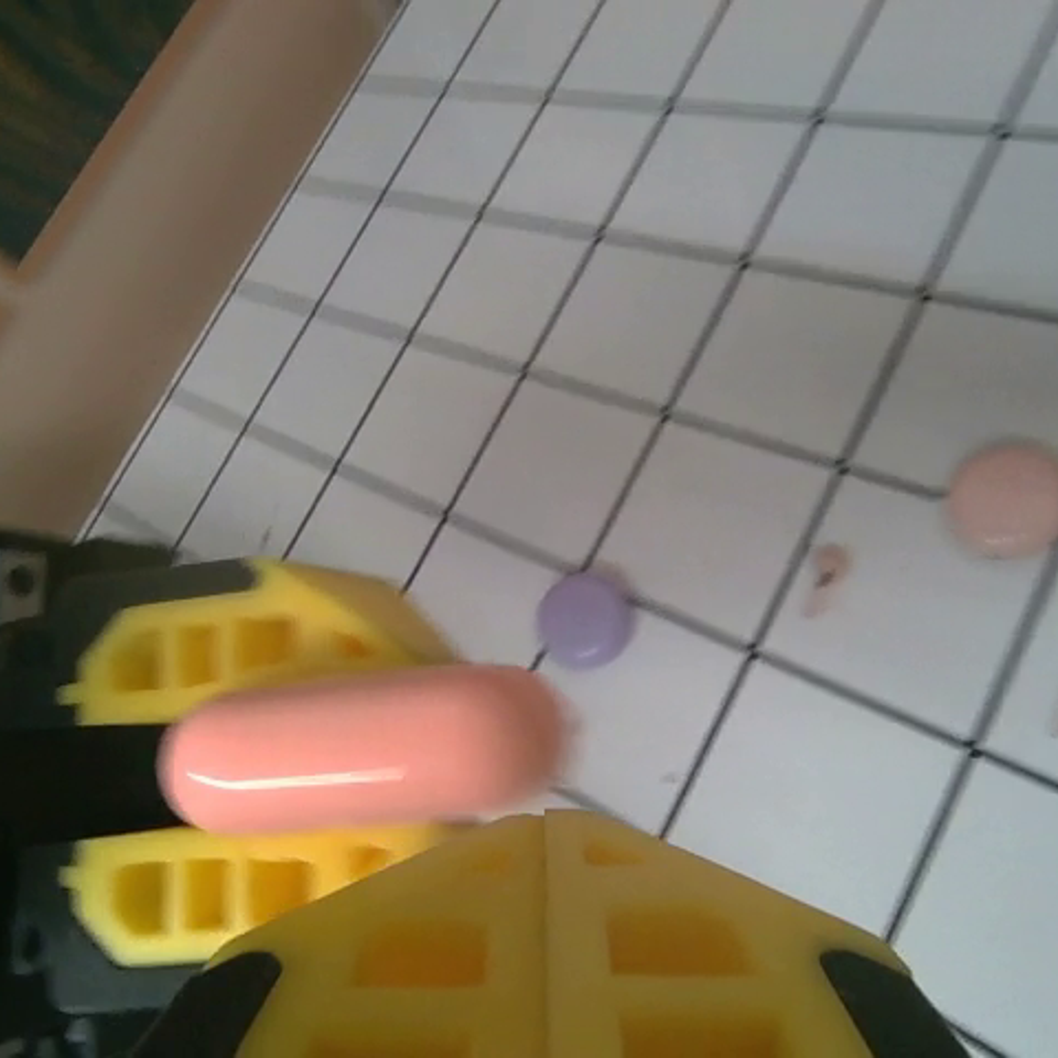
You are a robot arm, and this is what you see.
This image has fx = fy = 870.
is the lilac pebble-shaped case at (587,620) thinner than 10 centimeters across
Return JSON.
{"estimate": true}
Guess how far the pale pink round case at (1010,497) is from the lens. (Unit: centimeters) Return JSON.
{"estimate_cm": 37.2}
From where this photo was taken, how far away is the tiny pale stemmed earbud? (Unit: centimeters) Return JSON.
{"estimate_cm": 40.4}
The lilac pebble-shaped case at (587,620) is how far from the tiny pale stemmed earbud at (829,578)? (Unit: centimeters) Return JSON.
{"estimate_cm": 11.7}
